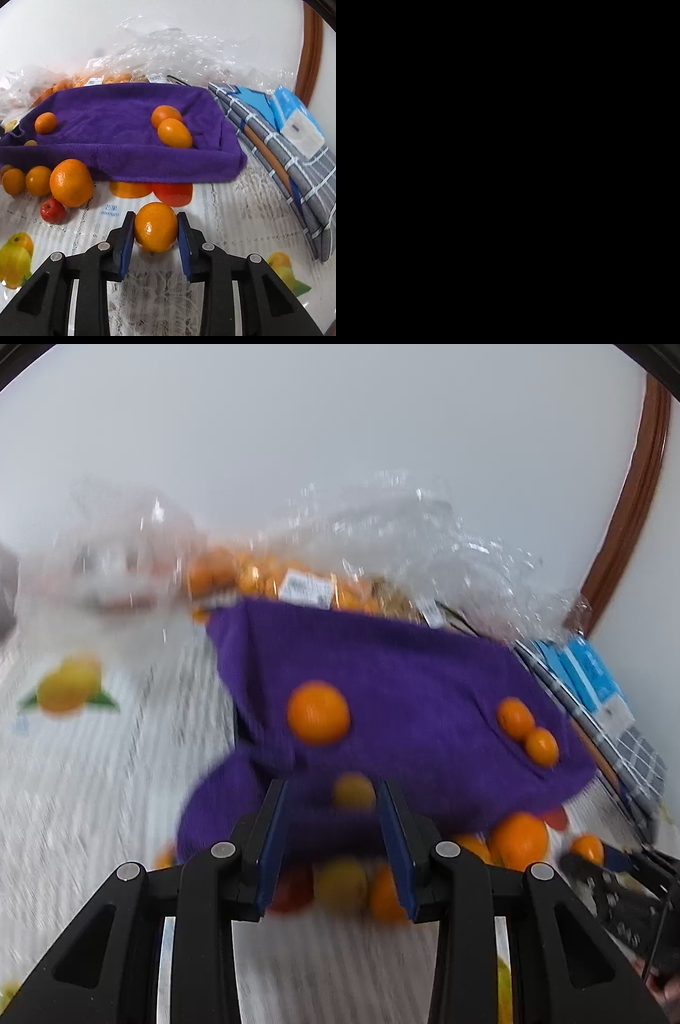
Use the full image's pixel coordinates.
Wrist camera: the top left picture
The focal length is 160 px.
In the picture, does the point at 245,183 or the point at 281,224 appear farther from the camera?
the point at 245,183

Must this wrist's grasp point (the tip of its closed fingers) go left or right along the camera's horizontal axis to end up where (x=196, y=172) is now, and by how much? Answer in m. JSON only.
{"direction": "right", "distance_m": 0.035}

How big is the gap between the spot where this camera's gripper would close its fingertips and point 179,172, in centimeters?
4.8

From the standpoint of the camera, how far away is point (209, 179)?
15.4 centimetres

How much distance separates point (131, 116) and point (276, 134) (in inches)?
8.40

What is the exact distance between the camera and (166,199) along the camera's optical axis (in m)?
0.146

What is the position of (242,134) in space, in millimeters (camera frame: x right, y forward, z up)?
(112, 217, 50)

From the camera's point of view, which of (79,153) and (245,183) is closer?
(79,153)

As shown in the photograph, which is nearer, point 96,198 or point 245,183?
point 96,198

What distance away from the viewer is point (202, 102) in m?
0.255

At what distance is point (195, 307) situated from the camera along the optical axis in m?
0.079

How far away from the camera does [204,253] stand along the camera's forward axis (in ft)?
0.239

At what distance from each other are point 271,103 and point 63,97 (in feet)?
1.502

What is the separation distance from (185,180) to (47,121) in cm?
22.5

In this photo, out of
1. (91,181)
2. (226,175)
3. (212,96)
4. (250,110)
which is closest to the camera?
(91,181)

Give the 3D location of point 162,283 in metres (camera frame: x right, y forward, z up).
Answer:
(-0.003, 0.093, -0.084)

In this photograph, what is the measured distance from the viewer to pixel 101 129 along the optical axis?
0.689 feet

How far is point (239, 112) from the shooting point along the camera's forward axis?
209 millimetres

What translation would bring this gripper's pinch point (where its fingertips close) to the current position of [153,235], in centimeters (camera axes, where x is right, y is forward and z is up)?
(0.0, -3.8, 0.2)

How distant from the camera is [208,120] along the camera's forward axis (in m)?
0.220

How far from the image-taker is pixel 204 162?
14.3 centimetres

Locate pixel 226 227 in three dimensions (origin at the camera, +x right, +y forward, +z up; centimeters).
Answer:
(5.4, 12.9, -5.2)

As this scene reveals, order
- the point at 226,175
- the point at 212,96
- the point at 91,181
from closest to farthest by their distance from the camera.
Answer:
1. the point at 91,181
2. the point at 226,175
3. the point at 212,96

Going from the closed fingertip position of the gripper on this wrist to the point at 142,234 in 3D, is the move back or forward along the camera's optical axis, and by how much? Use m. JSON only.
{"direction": "back", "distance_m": 0.036}

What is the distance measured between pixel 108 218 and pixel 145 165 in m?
0.058

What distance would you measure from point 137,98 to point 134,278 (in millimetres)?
287

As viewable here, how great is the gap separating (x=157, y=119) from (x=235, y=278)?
18.4 cm
